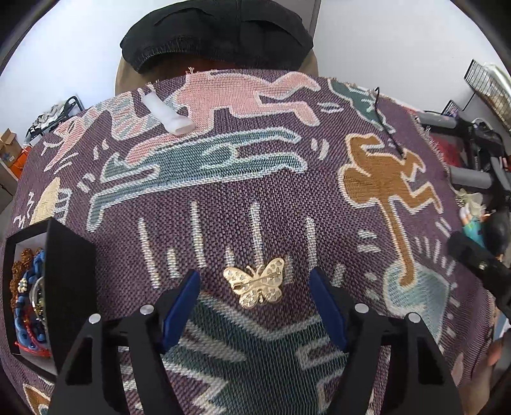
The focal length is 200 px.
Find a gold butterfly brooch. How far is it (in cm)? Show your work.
Pixel: (255, 282)
Opposite edges: (231, 289), (283, 279)
Span in pixels = sqrt((283 - 231)^2 + (289 - 279)^2) = 53 px
Real span ≈ 3.6 cm
Depth = focal length * real span / span in pixels = 200 * 3.6 / 53 = 13.6 cm
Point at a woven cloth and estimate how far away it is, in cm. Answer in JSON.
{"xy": [255, 198], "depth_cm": 16.3}
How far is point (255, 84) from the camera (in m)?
0.235
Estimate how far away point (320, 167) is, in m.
0.182
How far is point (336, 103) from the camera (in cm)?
24.2
